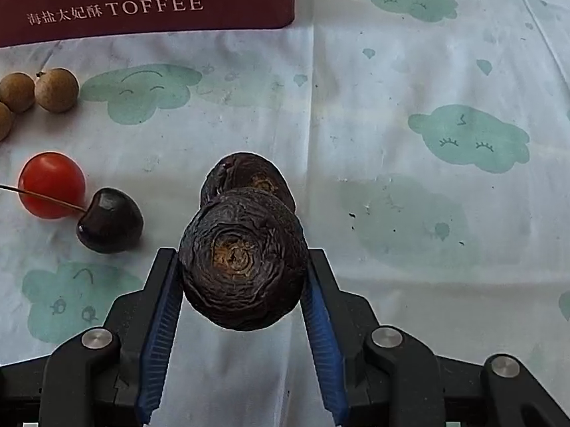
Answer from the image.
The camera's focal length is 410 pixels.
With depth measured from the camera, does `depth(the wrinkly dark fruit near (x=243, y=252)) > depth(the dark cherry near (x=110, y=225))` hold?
no

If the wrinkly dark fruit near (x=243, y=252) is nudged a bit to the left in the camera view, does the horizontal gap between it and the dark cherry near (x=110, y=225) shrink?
yes

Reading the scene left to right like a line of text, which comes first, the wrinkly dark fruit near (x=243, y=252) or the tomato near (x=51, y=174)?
the tomato

